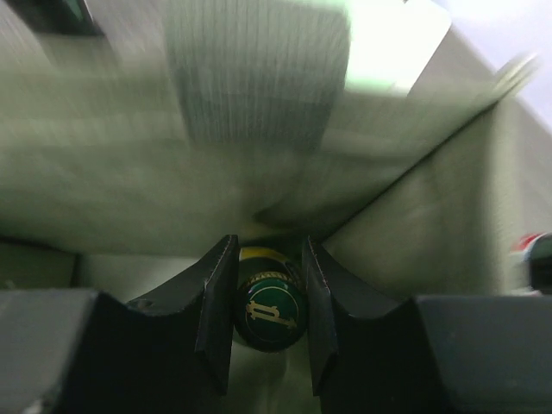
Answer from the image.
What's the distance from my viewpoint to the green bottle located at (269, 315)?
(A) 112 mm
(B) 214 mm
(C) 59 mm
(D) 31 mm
A
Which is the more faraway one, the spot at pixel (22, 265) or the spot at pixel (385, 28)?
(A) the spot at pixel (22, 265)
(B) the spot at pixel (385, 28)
B
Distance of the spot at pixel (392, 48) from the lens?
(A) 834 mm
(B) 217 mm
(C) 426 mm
C
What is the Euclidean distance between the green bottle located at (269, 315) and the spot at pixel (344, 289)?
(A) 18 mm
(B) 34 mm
B
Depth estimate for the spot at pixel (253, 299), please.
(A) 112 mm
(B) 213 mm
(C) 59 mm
A
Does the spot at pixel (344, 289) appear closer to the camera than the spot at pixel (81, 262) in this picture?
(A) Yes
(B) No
A
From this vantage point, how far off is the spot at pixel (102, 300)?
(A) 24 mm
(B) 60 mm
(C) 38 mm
C
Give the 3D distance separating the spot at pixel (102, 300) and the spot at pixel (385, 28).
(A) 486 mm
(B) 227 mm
A
